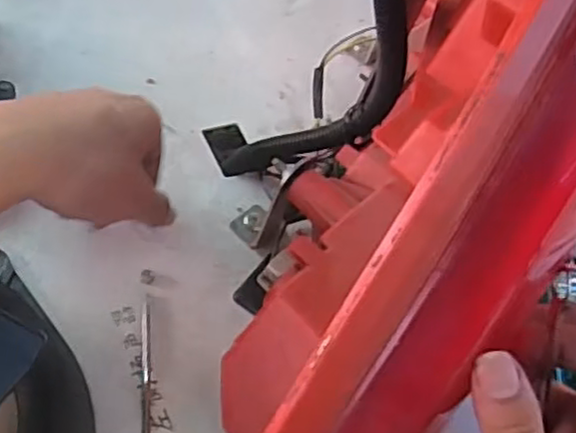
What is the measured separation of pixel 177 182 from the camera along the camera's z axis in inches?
16.01

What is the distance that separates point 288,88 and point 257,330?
21.7cm

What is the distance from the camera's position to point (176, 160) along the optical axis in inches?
16.35

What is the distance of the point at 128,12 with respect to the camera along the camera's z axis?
0.48 meters

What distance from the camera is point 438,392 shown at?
27.1 cm

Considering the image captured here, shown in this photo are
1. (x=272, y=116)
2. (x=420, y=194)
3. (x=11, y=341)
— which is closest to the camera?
(x=420, y=194)

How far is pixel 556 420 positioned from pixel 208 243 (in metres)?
0.18

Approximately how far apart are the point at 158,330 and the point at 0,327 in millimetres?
110

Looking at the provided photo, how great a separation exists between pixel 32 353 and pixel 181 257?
0.13 metres

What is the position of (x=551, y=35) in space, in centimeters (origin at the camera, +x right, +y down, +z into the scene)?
(7.8, -5.6, 22.3)

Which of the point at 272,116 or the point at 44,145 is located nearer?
the point at 44,145

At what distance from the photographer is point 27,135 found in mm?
247

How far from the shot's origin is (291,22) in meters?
0.50

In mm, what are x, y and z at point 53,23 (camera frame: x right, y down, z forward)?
(-167, -138, 455)

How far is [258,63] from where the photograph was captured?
479 mm

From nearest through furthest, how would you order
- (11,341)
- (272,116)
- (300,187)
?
(11,341) → (300,187) → (272,116)

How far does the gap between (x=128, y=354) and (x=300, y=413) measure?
0.413ft

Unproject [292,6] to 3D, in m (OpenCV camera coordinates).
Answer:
(0.002, -0.158, 0.511)

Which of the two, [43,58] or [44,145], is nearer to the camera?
[44,145]

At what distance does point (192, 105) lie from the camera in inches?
17.54

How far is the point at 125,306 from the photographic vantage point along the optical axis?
13.92 inches

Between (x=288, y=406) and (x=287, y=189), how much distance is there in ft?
0.42

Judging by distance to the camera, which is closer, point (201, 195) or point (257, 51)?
point (201, 195)
